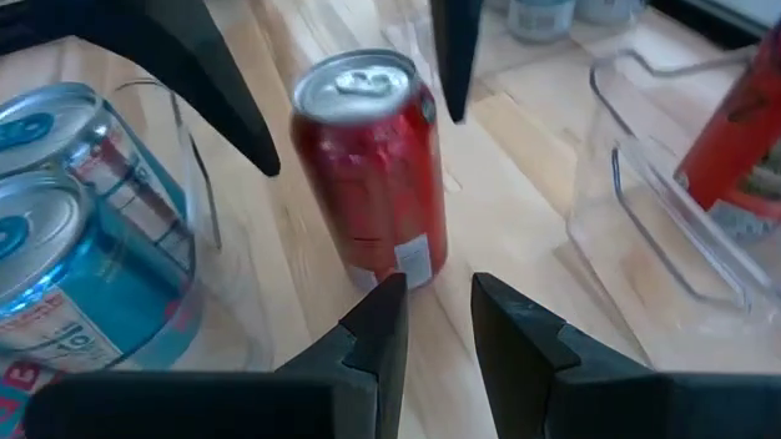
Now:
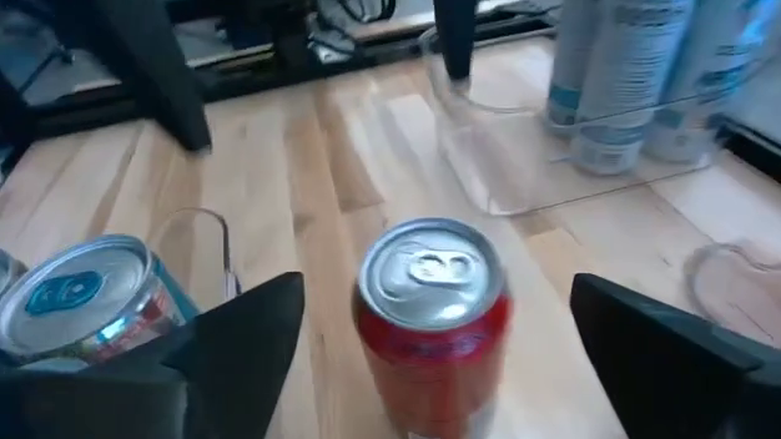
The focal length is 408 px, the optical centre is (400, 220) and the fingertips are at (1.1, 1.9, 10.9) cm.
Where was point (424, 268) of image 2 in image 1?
[350, 81]
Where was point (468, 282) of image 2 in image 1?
[393, 90]
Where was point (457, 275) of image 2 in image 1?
[379, 87]
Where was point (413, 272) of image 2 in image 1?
[340, 83]
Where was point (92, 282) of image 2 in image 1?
[45, 121]
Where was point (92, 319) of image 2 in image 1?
[50, 147]
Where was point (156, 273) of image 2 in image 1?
[106, 109]
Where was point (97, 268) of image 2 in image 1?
[48, 110]
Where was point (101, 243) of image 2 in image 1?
[51, 94]
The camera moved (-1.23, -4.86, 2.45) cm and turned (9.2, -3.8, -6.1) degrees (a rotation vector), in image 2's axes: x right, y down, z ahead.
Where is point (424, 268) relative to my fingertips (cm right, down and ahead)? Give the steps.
In image 1: (350, 81)
Lens distortion: small
With the camera's turn undone = (350, 81) rotated by (-9.2, 3.8, 6.1) degrees = (390, 148)
Shift in y = 148 − 268 = -120 px
Pixels from centre = 148 − 220 = -72 px
Depth = (focal length × move down − pixels from centre × move ahead) / shift = (408 × (-4.86) − (-72) × 2.45) / (-120) = (-1982.88 − (-176.4)) / (-120) = -1806.48 / (-120) = 15.1 cm
Right of the camera = (x − centre x) × depth / focal length = (424 − 400) × 15.1 / 408 = 0.9 cm
Down from the camera = (y − centre y) × depth / focal length = (268 − 220) × 15.1 / 408 = 1.8 cm
From the fingertips = (right, down, depth) − fingertips = (0.9, 1.8, 15.1) − (1.1, 1.9, 10.9) = (-0.2, -0.1, 4.2) cm
Would closing now pinch that exact spot? no
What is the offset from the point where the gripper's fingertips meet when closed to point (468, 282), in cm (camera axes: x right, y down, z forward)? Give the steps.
In image 1: (393, 90)
Lens distortion: small
With the camera's turn undone = (393, 90) rotated by (-9.2, 3.8, 6.1) degrees = (430, 160)
Shift in y = 160 − 282 = -122 px
Pixels from centre = 160 − 220 = -60 px
Depth = (focal length × move down − pixels from centre × move ahead) / shift = (408 × (-4.86) − (-60) × 2.45) / (-122) = (-1982.88 − (-147)) / (-122) = -1835.88 / (-122) = 15.0 cm
Right of the camera = (x − centre x) × depth / focal length = (468 − 400) × 15.0 / 408 = 2.5 cm
Down from the camera = (y − centre y) × depth / focal length = (282 − 220) × 15.0 / 408 = 2.3 cm
From the fingertips = (right, down, depth) − fingertips = (2.5, 2.3, 15.0) − (1.1, 1.9, 10.9) = (1.4, 0.4, 4.1) cm
Would closing now pinch that exact spot? no
